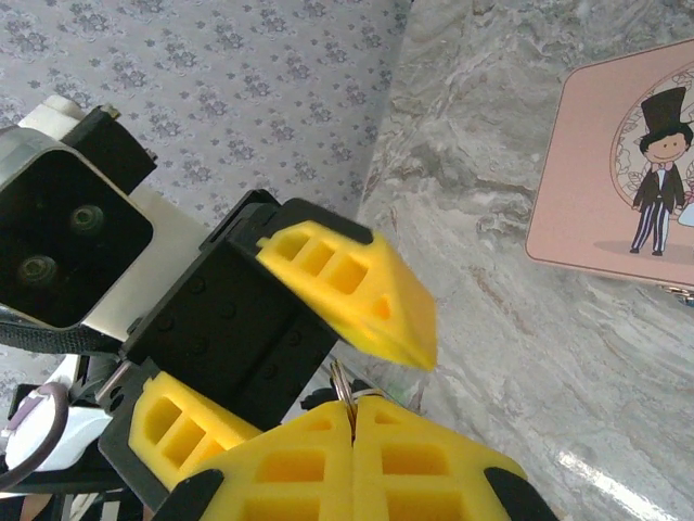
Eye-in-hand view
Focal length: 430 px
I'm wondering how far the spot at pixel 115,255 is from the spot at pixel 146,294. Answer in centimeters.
3.5 centimeters.
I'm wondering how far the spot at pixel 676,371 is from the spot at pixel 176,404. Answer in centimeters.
39.0 centimeters.
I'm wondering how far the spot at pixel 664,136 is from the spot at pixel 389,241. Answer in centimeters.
43.6 centimeters.
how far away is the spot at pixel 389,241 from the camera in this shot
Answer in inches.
27.7 inches.
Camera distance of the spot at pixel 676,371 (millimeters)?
343 millimeters.
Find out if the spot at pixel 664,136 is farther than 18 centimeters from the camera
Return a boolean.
True
